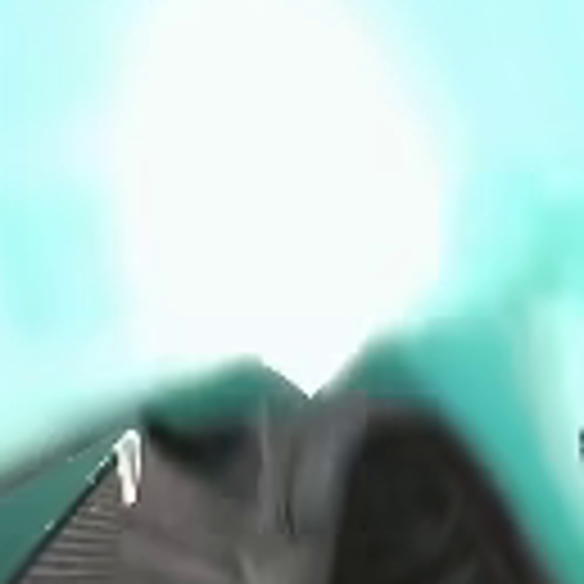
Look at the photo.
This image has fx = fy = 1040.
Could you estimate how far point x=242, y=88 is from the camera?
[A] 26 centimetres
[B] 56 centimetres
A
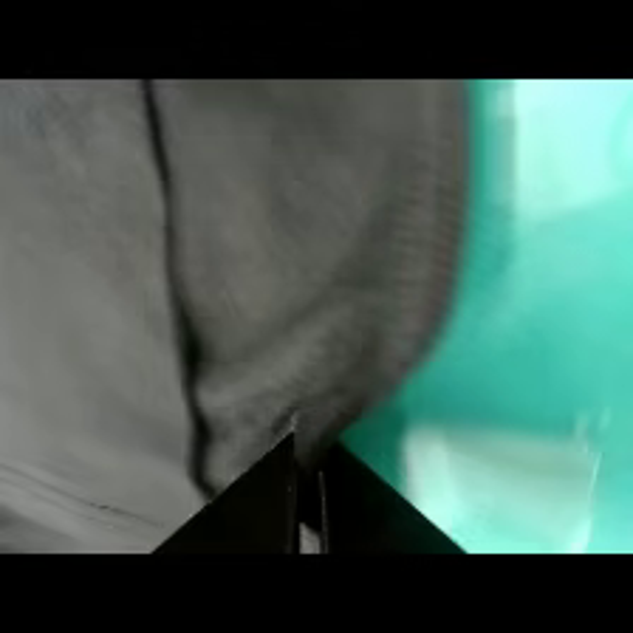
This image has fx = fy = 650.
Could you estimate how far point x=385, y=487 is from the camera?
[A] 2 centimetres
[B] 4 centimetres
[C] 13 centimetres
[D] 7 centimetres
C
